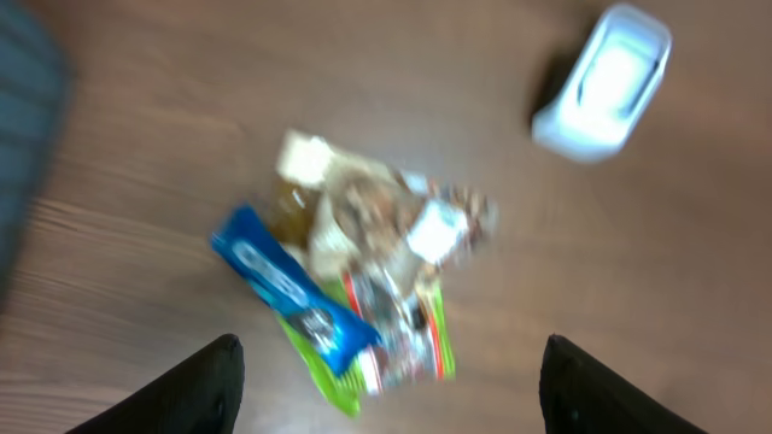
The gap from the gripper tips to the blue Oreo biscuit pack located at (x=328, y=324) is around 0.263 m.
Getting the TCP in line with the green packet takes 0.024 m to the right and 0.239 m down.
The forward offset of the green packet from the gripper's fingertips along the gripper's axis is 0.230 m.
